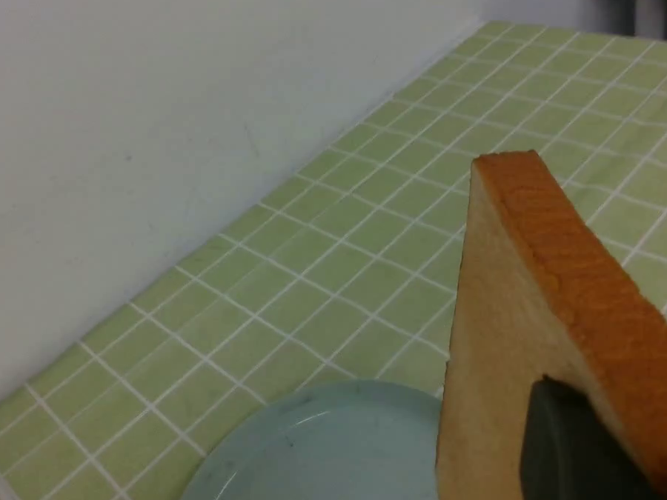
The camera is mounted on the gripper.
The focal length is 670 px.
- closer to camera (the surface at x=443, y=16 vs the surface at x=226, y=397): The surface at x=226, y=397
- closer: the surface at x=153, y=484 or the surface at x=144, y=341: The surface at x=153, y=484
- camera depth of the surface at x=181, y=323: 53.0 cm
